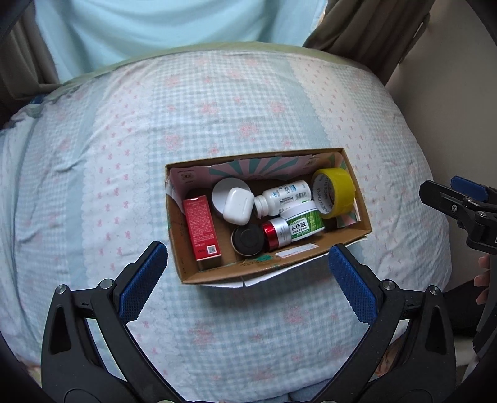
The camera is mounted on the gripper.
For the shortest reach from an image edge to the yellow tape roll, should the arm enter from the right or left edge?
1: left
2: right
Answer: 2
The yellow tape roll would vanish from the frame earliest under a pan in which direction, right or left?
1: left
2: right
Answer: 1
